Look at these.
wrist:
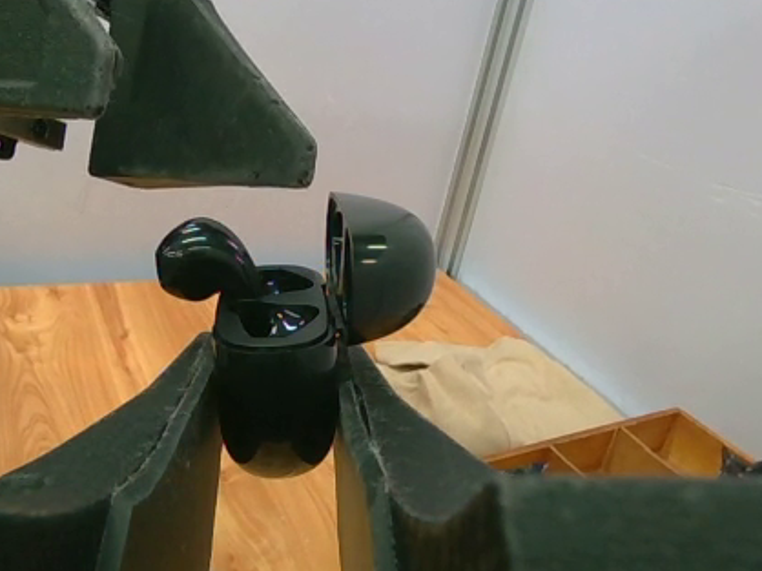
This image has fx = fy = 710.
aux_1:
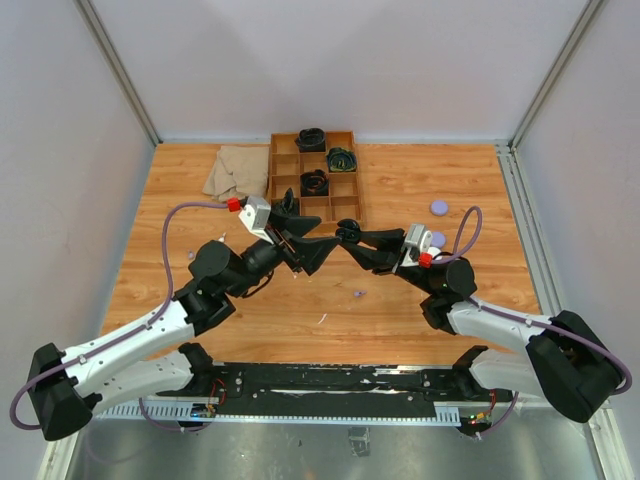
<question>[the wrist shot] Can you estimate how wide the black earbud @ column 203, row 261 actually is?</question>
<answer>approx. 17 millimetres</answer>
